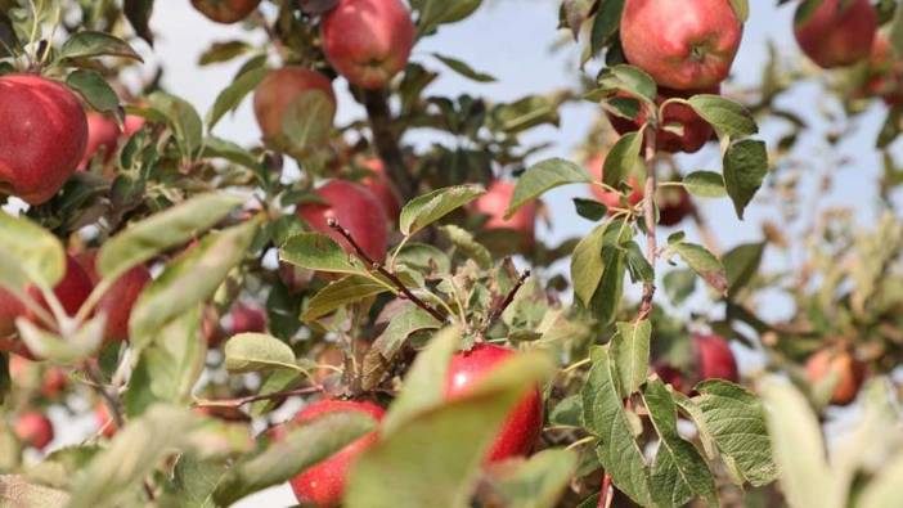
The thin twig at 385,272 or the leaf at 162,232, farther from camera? the thin twig
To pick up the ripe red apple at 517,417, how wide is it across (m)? 0.075m
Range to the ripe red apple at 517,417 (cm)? 106.4cm
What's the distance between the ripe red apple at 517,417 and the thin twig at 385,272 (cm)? 13.8cm
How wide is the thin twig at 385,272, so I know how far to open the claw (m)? 0.004m
